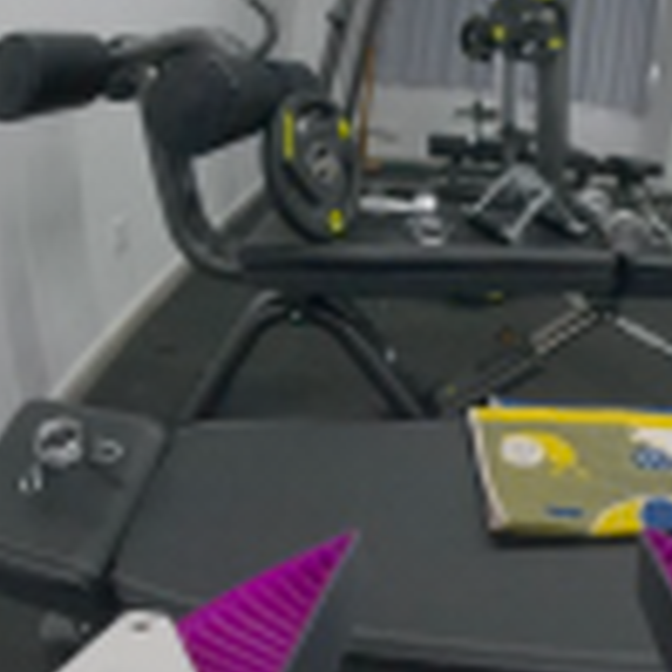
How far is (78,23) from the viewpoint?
4.214 feet

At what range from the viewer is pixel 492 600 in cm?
42.1

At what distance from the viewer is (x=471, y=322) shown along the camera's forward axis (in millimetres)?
2091

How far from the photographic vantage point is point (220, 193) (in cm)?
303.3

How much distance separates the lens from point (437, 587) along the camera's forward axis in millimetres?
438

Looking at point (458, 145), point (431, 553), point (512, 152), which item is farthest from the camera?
point (458, 145)

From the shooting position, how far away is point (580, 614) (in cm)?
39.8

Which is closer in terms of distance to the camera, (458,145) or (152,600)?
(152,600)

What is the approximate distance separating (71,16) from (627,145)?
4.576 metres

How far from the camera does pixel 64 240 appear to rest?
4.903ft

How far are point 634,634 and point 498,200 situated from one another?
90.3 centimetres

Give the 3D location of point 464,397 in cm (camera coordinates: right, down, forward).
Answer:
(26.3, 12.7, 120.7)

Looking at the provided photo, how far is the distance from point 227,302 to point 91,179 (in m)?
0.791

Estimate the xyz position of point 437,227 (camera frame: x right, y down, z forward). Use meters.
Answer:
(0.170, -0.186, 0.998)

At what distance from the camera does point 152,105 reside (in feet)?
2.448

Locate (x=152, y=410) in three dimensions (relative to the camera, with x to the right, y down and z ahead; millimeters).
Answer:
(-518, 202, 1585)

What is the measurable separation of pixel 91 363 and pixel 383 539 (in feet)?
4.744

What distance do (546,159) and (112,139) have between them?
1.664 m

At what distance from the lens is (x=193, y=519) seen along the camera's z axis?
0.514 meters

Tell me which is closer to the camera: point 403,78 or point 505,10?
point 505,10

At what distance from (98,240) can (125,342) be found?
0.371 meters

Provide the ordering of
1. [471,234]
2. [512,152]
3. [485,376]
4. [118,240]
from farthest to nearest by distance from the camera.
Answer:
[512,152] > [118,240] > [485,376] > [471,234]

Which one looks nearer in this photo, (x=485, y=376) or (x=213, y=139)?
(x=213, y=139)
